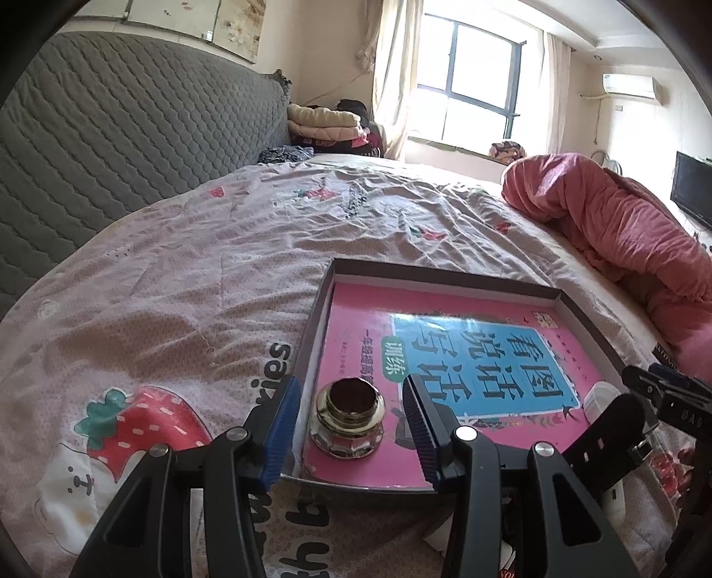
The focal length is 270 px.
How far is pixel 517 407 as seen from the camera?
170mm

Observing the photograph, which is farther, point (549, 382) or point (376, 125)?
point (376, 125)

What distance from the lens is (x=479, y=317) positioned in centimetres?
26.3

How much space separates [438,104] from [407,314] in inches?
139.24

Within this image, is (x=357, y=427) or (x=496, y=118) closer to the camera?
(x=357, y=427)

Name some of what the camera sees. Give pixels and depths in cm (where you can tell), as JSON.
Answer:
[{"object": "pink book", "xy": [445, 356], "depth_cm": 21.3}, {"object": "glass jar", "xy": [348, 420]}, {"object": "box tray", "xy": [445, 274], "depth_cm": 28.7}]

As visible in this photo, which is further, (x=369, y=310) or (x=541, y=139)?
(x=541, y=139)

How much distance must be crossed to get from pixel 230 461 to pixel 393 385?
0.457 feet

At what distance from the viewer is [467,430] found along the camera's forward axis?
74 mm

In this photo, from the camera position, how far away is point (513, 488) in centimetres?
6.2

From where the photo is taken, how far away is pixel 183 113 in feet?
1.74

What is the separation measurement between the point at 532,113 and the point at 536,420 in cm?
377.3

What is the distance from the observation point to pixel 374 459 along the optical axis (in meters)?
0.14

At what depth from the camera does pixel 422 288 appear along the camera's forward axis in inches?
11.45

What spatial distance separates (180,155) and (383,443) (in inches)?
34.08

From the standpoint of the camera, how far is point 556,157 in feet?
2.08

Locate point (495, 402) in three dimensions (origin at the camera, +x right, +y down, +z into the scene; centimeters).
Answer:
(10.5, 6.7, 17.4)

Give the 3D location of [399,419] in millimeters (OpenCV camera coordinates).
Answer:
(29, 69, 163)
